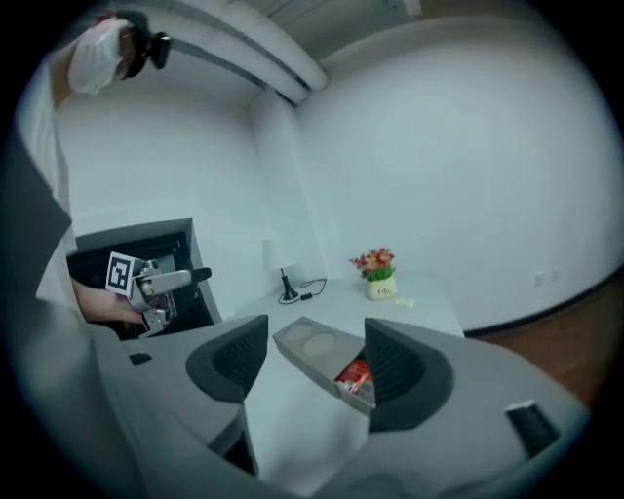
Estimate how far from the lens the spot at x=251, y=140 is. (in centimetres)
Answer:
Somewhere near 111.3 centimetres.
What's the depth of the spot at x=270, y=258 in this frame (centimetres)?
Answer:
That's 75.7 centimetres.
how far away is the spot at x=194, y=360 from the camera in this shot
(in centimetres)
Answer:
I'd estimate 3.6 centimetres.
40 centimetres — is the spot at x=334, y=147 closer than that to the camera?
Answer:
Nope
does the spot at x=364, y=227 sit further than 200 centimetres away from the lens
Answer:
Nope
